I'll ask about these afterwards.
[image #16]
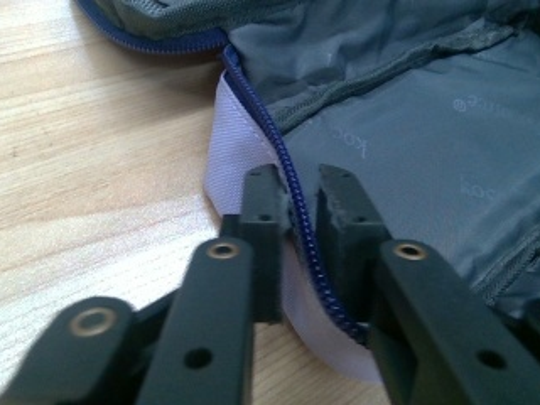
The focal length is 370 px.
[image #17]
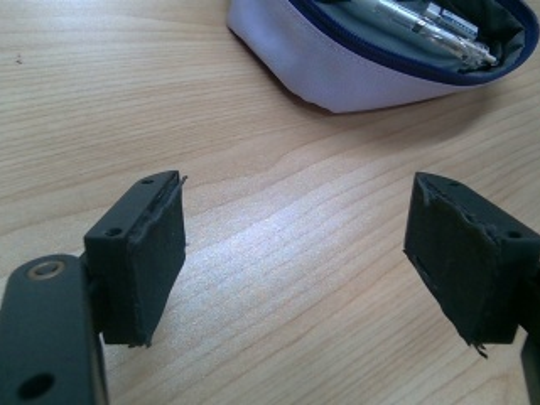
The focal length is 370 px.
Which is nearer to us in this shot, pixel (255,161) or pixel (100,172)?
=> pixel (100,172)
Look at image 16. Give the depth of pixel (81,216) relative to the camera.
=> 116 millimetres
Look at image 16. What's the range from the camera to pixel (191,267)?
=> 69 millimetres
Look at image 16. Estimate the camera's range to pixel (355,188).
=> 92 millimetres
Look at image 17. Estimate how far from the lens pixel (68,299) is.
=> 62 millimetres
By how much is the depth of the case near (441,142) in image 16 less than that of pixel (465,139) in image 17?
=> 74 millimetres
